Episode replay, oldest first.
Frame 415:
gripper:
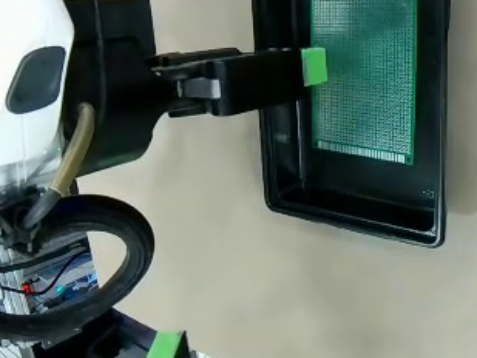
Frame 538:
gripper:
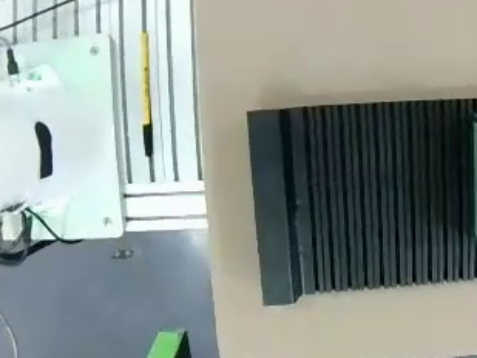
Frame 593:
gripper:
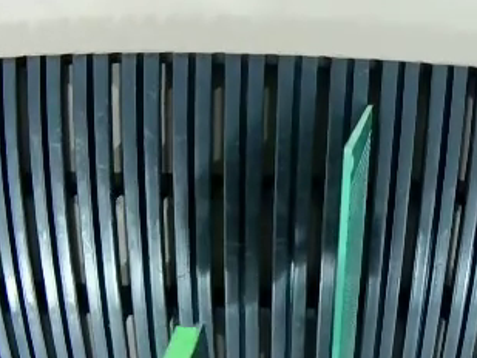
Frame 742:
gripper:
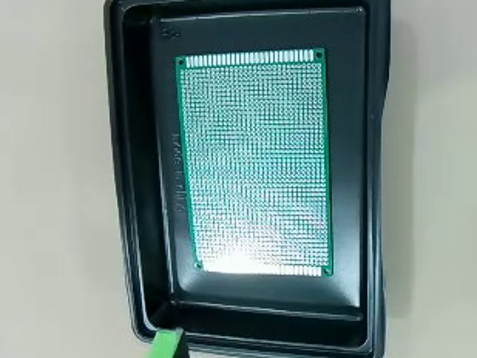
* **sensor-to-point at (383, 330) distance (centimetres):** 26
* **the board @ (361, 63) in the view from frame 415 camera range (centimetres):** 34
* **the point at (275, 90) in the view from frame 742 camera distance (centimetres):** 28
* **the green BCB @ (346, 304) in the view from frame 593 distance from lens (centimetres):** 18
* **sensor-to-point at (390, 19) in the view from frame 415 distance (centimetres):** 32
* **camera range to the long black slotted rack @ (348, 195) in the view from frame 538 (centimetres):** 50
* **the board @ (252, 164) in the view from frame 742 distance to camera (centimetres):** 29
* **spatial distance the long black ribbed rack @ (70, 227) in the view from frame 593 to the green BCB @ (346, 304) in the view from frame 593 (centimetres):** 10
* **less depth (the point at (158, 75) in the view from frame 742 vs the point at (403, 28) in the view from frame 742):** point at (403, 28) in the view from frame 742
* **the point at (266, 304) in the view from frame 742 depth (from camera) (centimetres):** 31
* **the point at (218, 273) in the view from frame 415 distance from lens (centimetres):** 51
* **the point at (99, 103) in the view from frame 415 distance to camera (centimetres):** 25
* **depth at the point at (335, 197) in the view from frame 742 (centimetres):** 28
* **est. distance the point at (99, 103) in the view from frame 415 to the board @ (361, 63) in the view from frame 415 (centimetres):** 18
